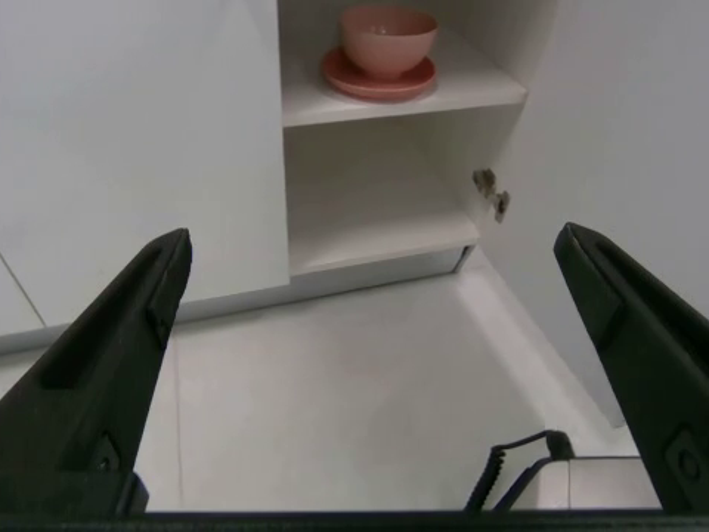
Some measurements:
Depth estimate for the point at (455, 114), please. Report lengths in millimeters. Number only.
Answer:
905
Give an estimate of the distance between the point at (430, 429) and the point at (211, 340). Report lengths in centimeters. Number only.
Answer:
40.2
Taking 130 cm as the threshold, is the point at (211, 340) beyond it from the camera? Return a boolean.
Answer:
false
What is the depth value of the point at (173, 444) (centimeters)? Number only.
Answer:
72.6
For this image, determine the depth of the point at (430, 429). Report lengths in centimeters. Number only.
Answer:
77.6
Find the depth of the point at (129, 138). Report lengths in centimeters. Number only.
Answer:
57.9
